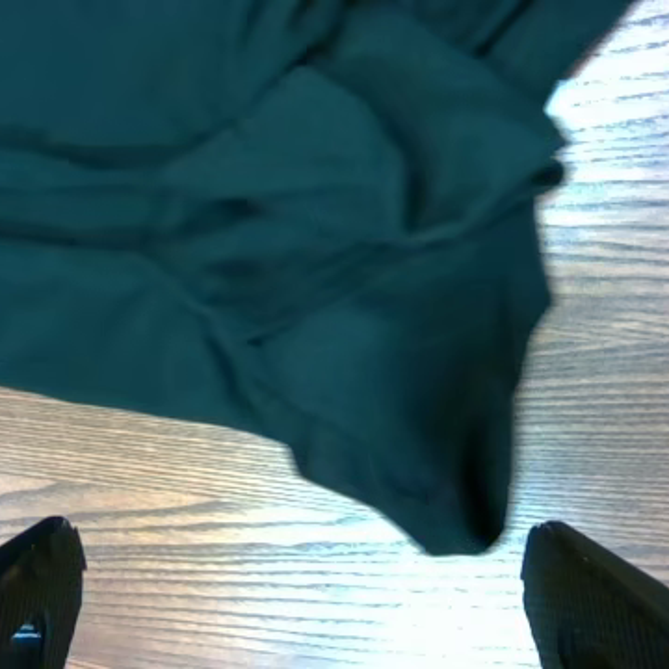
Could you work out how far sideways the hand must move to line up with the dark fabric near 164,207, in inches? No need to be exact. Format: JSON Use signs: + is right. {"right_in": -3}
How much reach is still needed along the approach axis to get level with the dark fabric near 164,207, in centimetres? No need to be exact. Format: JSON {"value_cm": 22}
